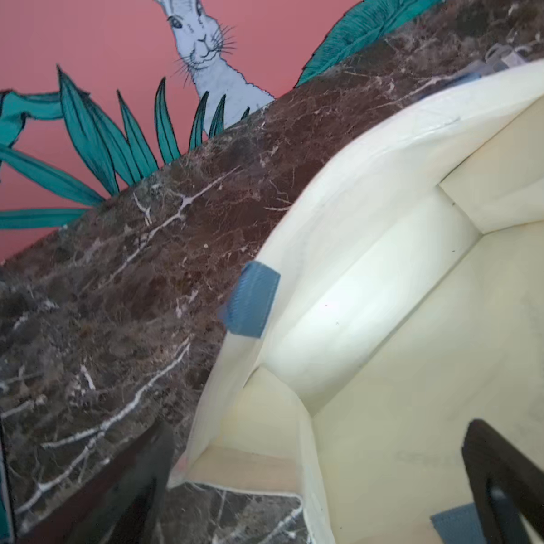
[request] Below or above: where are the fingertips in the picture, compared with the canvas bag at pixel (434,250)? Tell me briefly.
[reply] The fingertips appear below the canvas bag at pixel (434,250) in the picture.
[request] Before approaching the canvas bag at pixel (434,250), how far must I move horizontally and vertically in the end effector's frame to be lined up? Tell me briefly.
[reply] Move 12.5 cm to the right and 4.7 cm down.
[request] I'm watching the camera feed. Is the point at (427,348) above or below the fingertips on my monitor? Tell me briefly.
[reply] In the photo, the point at (427,348) is above the fingertips.
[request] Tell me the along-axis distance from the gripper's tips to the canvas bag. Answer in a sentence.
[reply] The canvas bag lies ahead of the gripper tips, along the gripper axis, by 23.2 cm.
